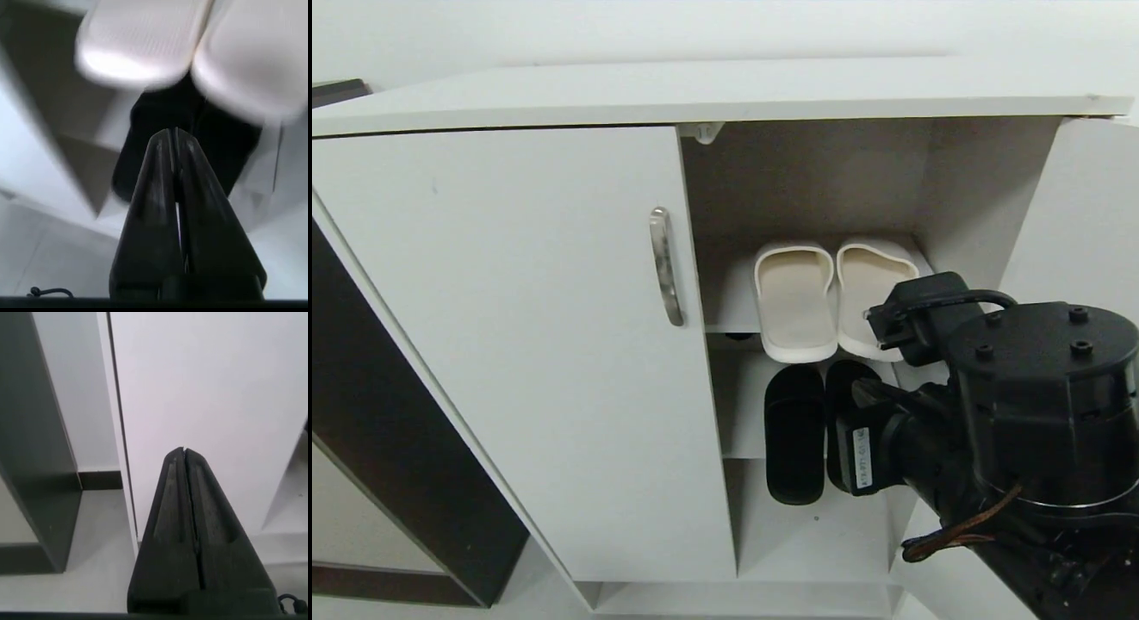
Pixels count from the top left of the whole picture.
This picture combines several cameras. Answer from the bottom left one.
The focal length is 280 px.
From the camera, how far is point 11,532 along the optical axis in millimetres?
518

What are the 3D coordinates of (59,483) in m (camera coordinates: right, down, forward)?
(-0.211, 0.040, 0.637)

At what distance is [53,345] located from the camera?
0.558 metres

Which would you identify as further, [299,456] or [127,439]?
[299,456]

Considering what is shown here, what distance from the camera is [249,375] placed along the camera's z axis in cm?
31.6

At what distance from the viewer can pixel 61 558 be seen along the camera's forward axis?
0.632 meters

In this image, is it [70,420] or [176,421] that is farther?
[70,420]

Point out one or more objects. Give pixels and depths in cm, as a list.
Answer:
- closed door (232, 397): 33.5 cm

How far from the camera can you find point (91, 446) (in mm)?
733

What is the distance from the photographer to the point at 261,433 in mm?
375

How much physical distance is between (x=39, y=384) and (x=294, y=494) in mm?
572

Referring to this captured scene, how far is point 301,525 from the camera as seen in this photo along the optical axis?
563mm

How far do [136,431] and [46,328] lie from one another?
0.327m

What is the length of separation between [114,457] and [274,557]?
462 mm

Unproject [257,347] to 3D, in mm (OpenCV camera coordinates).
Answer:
(108, -123, 294)

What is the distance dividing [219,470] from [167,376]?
17.2 cm

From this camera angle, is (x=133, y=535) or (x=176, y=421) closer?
(x=176, y=421)

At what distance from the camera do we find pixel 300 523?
1.858 ft
